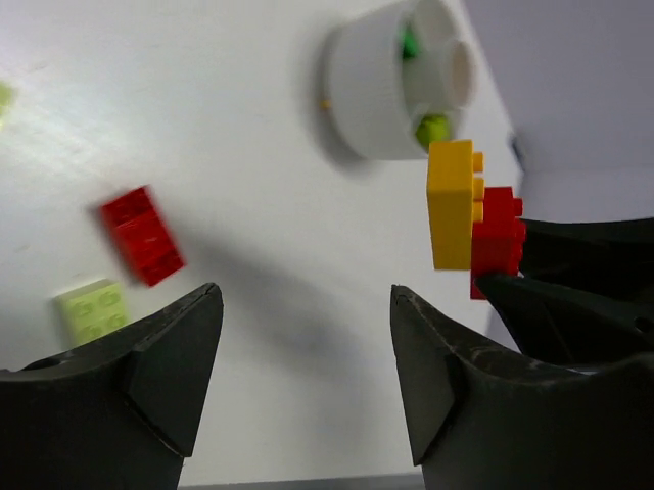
Report the distance the dish seen at [370, 94] lies ahead of the fingertips along the gripper's heading. Measure in inches. Just the number.

9.6

If I wanted my jaws lined up with the lime brick seen at [433, 129], how far would I slide sideways, in inches? Just the number. Count right as positive.

+4.6

Give the horizontal offset in the image from the fingertips to the dark green brick seen at [410, 43]. Measure in inches. Just the number. Use signs: + is right.

+3.2

What advance is still needed to bring the fingertips level with the dark green brick seen at [410, 43], in inches? Just the number.

10.9

lateral offset of the dish seen at [370, 94] from the gripper fingers, in inches? Just the number. Use signs: + is right.

+1.9

Along the approach axis only, how far from the fingertips to the lime brick seen at [433, 129], in inches? Just the number.

10.3

